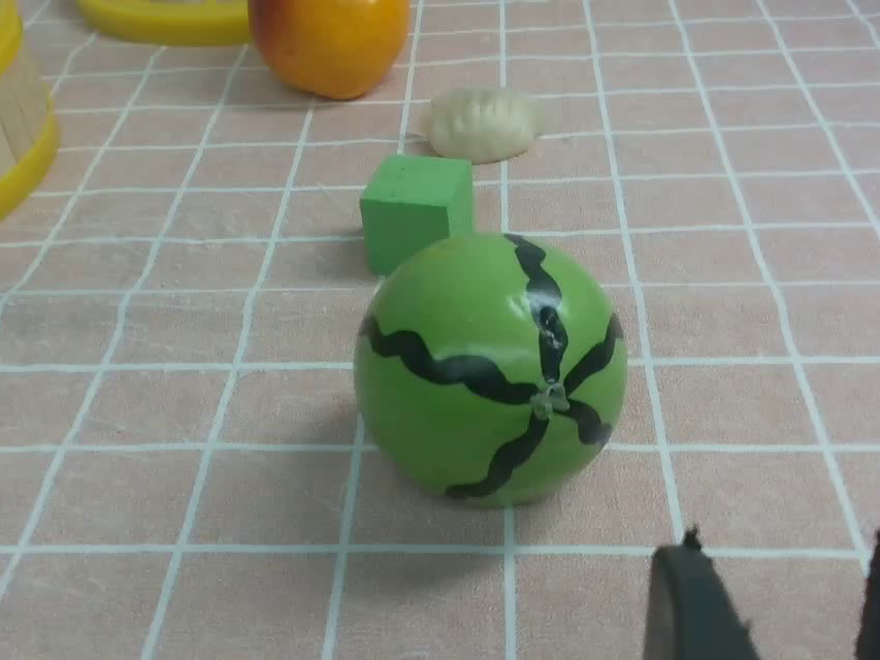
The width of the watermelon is 72 millimetres.
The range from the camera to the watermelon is 227 millimetres.
